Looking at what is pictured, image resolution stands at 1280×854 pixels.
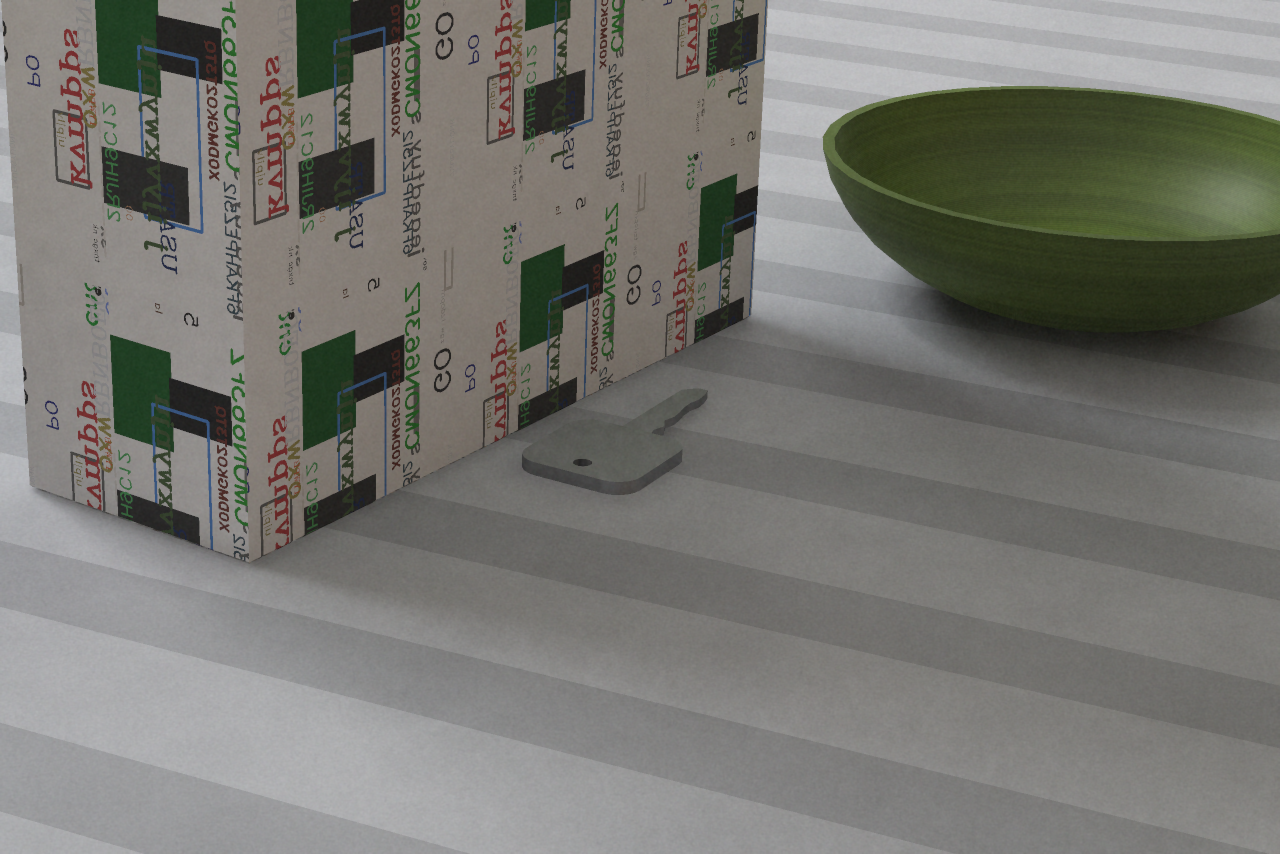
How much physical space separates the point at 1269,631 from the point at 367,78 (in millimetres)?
198

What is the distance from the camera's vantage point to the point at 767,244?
2.258 feet

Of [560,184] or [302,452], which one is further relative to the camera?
[560,184]

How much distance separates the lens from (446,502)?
1.723 ft

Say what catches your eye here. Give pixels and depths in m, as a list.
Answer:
- bowl (1071, 187): 0.702 m

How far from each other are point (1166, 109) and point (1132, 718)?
11.48 inches

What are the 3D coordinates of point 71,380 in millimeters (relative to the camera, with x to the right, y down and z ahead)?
(-111, -9, 507)

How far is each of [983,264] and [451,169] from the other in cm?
14.4

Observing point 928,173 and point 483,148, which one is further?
point 928,173

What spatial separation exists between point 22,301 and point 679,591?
141 millimetres

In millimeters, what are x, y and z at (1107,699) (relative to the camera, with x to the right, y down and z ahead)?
(82, 48, 456)

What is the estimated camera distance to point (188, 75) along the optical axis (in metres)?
0.465

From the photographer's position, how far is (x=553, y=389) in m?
0.568

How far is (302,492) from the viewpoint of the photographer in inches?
19.78

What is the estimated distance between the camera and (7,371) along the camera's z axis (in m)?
0.584

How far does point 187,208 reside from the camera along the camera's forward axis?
47.5 centimetres

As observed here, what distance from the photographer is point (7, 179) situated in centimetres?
71.9

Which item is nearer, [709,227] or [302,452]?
[302,452]
